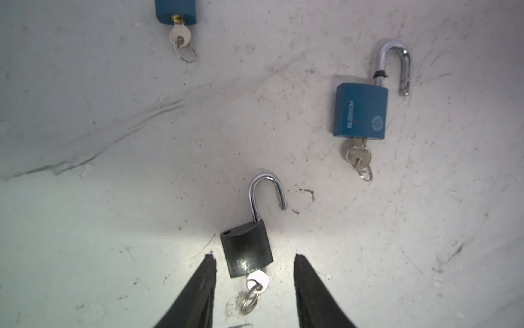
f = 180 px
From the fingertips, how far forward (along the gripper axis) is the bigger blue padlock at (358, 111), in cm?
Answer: 6.7 centimeters
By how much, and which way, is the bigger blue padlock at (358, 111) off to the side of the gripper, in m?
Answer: 0.072 meters right
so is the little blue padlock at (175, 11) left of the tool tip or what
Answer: yes
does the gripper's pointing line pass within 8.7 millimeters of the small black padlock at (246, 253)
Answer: no
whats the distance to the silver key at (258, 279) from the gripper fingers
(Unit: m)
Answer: 0.056 meters
